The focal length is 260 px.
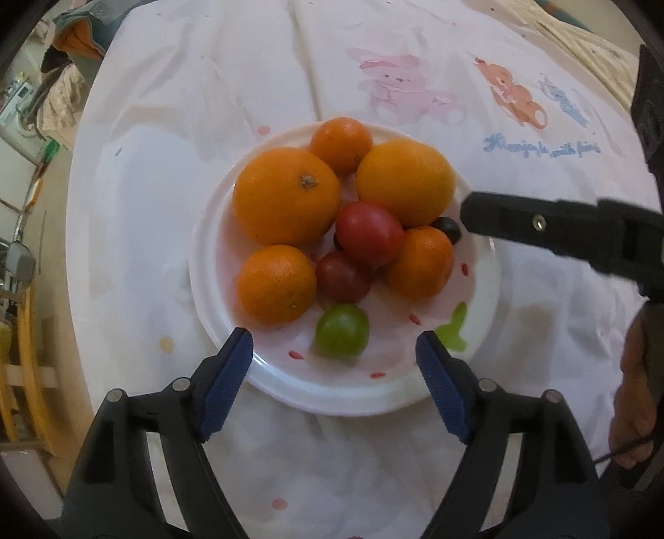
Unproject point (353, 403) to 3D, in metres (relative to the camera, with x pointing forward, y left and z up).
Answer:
(0.119, -0.010, -0.071)

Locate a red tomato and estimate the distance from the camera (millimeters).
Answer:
(368,233), 128 millimeters

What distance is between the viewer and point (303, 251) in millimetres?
157

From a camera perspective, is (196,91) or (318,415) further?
(196,91)

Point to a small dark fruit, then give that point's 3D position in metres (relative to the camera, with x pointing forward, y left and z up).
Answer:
(449, 228), at (0.156, -0.077, 0.025)

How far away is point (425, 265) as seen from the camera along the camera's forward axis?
133mm

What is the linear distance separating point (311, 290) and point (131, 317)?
119 millimetres

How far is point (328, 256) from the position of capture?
0.14m

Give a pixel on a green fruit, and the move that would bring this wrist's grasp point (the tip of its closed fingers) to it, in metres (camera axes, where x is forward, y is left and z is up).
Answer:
(342, 331), offset (-0.001, -0.005, 0.001)

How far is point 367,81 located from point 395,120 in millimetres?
64

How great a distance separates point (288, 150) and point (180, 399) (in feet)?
0.43

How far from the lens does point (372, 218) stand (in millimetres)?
129

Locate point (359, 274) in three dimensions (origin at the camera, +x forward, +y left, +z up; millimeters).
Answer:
(141, -14, -5)

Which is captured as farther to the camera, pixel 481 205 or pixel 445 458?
pixel 445 458

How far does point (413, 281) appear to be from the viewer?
0.14m

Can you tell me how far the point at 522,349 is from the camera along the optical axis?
0.14 metres

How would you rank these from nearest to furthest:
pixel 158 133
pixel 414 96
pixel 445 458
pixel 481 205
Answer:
pixel 481 205 < pixel 445 458 < pixel 158 133 < pixel 414 96

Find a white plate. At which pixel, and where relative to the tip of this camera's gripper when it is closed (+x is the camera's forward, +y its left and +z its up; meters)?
(216, 319), offset (-0.001, 0.064, 0.005)

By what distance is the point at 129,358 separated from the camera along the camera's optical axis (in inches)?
4.59

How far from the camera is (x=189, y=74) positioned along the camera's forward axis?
0.19 m

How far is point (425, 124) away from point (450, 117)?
3.4cm
